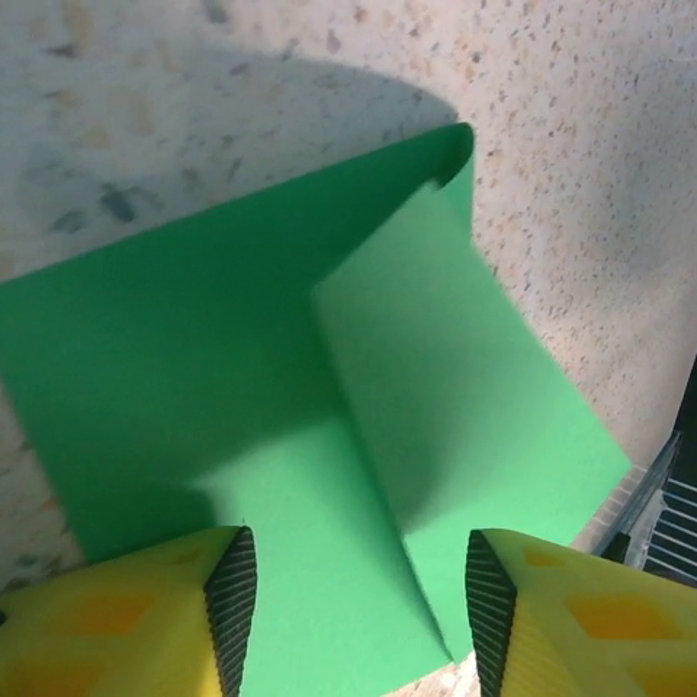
<question>If you want to line up with the paper plane at (251,363), is it a left or a right move?</question>
<answer>Left</answer>
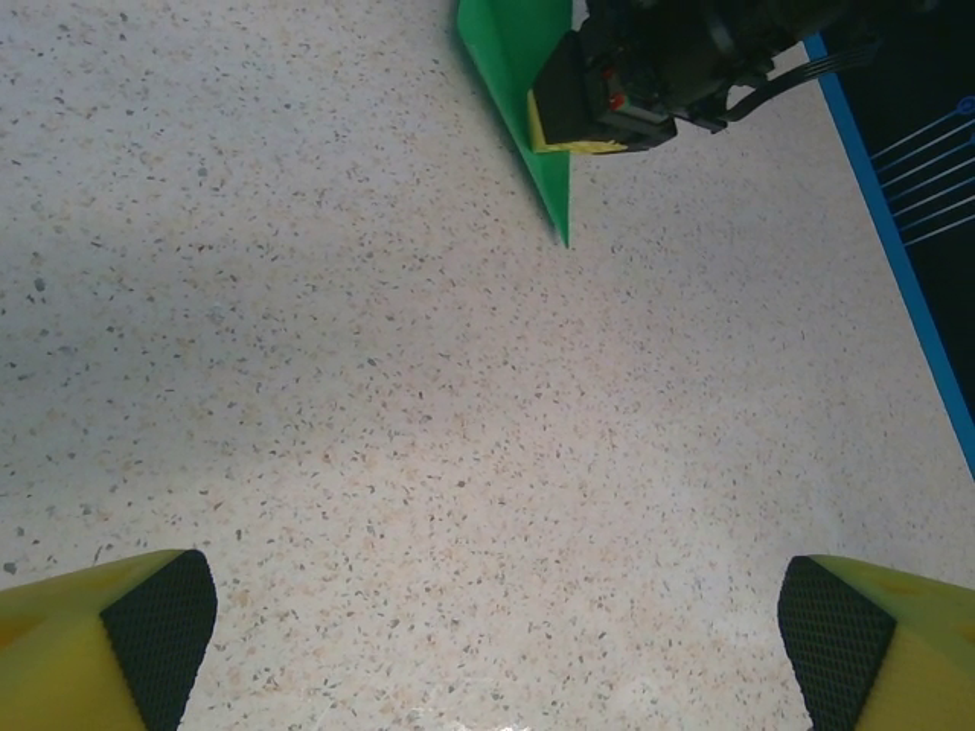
<question>If you want to line up with the paper plane at (518,60), is it a left or a right move?</question>
<answer>Right</answer>
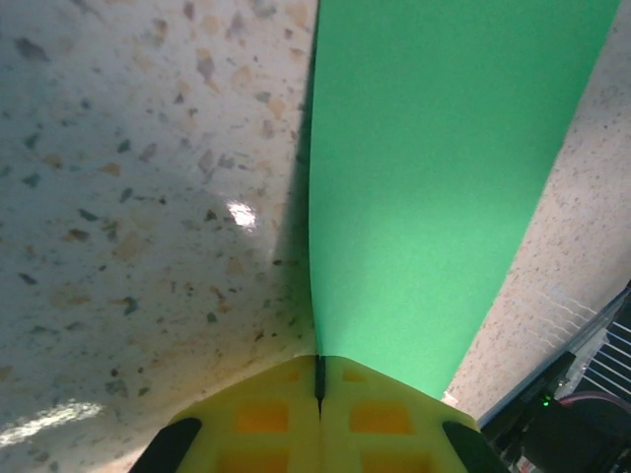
<question>If you want to line up with the green sheet at (424,177), is it a left or a right move?</question>
<answer>Right</answer>
